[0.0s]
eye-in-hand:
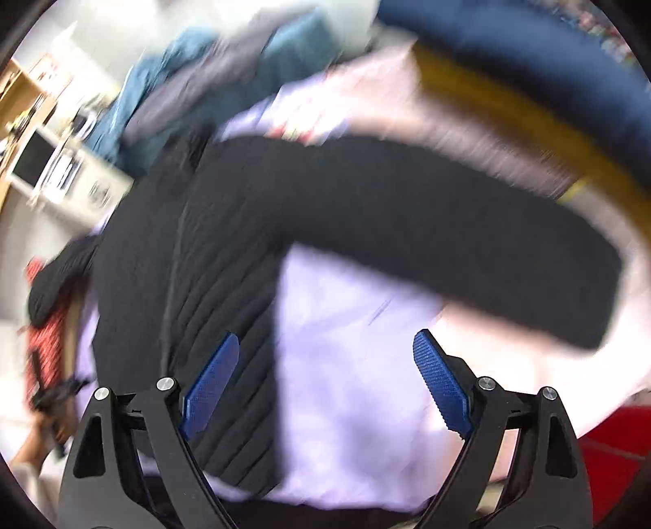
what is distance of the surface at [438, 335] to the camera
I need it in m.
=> 0.22 m from the camera.
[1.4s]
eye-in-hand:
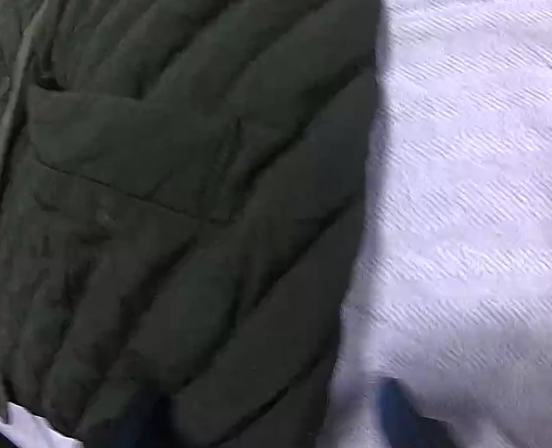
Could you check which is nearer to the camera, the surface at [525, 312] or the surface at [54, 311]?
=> The surface at [525, 312] is nearer the lens.
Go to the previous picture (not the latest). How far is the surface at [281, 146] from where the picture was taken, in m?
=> Around 0.36 m.
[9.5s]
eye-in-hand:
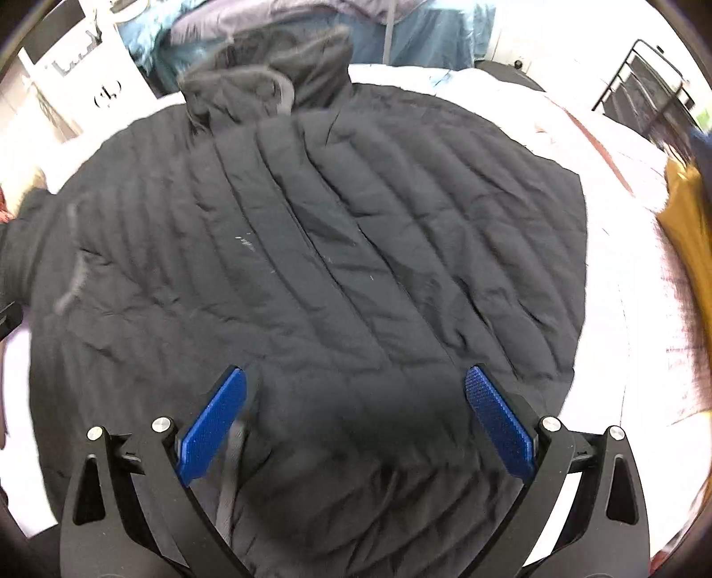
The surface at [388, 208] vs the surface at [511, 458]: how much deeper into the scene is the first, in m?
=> Approximately 0.06 m.
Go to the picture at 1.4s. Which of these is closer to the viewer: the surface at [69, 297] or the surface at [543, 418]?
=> The surface at [543, 418] is in front.
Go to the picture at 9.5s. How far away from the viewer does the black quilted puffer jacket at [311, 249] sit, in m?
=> Maybe 0.14 m.
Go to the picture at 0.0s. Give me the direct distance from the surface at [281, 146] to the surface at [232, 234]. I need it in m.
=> Somewhere around 0.16 m.
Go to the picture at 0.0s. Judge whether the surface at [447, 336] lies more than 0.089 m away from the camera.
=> Yes
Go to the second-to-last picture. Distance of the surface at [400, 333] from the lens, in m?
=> 0.10 m from the camera.
